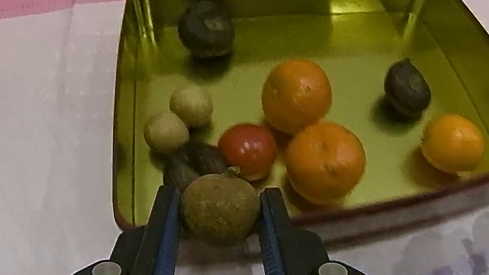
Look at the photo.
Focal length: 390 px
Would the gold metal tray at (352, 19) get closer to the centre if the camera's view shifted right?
yes

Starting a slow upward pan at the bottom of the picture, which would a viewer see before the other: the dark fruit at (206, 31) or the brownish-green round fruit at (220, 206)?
the brownish-green round fruit

